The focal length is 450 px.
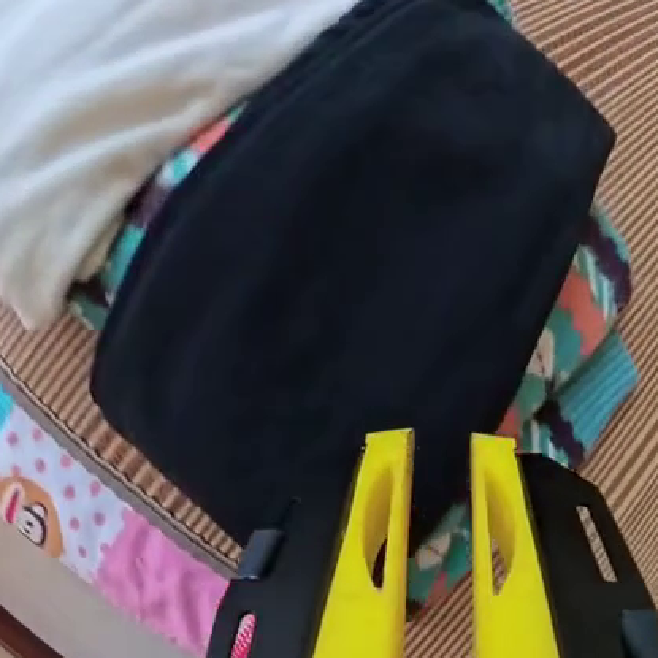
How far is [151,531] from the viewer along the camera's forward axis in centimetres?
25.3

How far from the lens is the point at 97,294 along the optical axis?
20.0 cm

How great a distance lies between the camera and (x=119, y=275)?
200mm

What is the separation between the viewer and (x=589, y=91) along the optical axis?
0.300m

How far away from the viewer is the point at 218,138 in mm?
205
